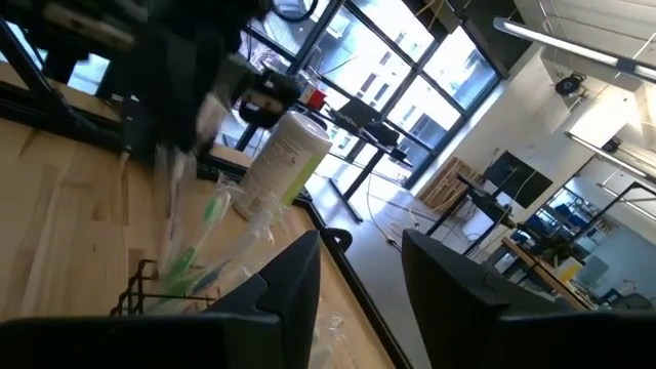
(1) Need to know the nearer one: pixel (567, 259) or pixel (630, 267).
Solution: pixel (567, 259)
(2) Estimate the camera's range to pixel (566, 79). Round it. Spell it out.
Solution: four hundred fifty-seven centimetres
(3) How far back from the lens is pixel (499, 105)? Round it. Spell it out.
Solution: four hundred seventy centimetres
